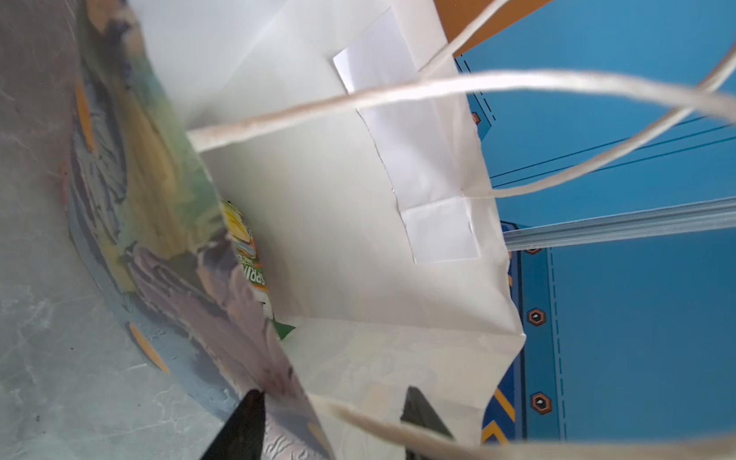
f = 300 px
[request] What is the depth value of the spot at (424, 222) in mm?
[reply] ~195 mm
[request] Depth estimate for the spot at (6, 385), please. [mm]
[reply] ~178 mm
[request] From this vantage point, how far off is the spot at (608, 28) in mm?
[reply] ~475 mm
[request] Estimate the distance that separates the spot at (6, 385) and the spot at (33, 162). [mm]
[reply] ~152 mm
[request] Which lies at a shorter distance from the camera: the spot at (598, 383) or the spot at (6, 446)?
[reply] the spot at (6, 446)
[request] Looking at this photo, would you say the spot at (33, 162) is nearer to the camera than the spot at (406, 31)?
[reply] no
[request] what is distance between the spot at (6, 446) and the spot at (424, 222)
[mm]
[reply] ~314 mm
